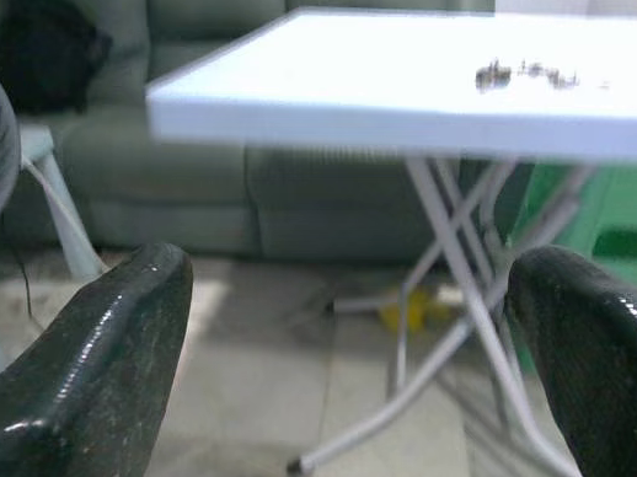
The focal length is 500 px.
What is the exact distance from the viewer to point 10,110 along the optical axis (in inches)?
21.62

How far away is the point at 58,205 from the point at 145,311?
4.678 ft

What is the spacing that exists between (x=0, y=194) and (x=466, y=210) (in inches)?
32.10

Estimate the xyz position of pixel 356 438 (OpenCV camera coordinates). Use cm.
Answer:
(6.8, 36.1, 90.9)

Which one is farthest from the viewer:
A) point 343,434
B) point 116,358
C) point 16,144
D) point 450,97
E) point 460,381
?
point 460,381

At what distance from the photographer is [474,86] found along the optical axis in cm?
47.4

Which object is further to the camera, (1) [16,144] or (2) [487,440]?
(2) [487,440]

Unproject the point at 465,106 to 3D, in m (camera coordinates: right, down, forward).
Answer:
(0.123, -0.111, 0.419)

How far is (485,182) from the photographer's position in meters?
0.994

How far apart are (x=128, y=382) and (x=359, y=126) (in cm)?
39.2

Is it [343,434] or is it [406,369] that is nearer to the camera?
[343,434]

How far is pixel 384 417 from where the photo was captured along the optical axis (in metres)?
0.898

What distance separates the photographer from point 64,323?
6.8 centimetres

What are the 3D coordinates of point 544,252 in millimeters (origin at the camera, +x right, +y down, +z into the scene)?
(43, 3, 96)

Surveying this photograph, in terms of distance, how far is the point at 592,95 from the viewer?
0.441m

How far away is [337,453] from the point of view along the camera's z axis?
0.915 m

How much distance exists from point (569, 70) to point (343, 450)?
2.471 ft

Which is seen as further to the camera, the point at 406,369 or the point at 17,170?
the point at 406,369

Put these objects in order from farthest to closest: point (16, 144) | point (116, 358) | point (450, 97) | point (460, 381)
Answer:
point (460, 381) > point (16, 144) > point (450, 97) > point (116, 358)

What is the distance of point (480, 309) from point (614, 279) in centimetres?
69.6

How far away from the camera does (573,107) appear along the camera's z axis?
0.411 m

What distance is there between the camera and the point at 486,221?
3.363 feet

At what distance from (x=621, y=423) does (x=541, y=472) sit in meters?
1.008
